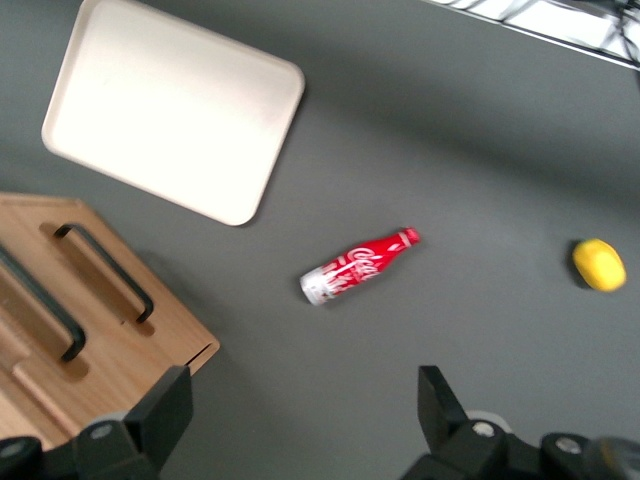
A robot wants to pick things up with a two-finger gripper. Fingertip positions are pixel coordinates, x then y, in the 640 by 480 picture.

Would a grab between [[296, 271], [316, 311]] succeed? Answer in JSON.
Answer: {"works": false, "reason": "off_balance"}

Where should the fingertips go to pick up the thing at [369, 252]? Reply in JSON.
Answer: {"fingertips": [[349, 242], [371, 281]]}

